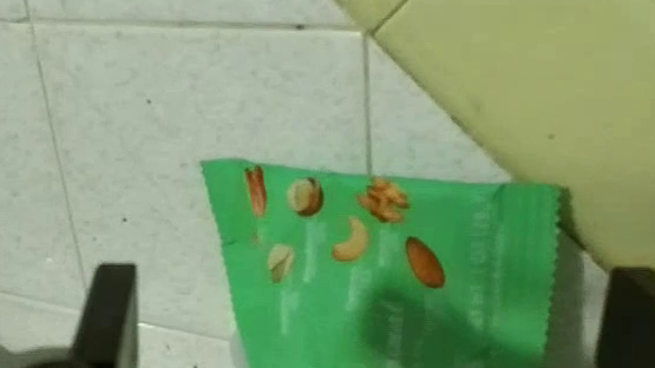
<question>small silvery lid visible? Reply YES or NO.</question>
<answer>NO</answer>
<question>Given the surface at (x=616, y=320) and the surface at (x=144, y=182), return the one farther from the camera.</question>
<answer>The surface at (x=144, y=182)</answer>
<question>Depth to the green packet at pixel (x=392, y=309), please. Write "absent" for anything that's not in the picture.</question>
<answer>236 mm</answer>
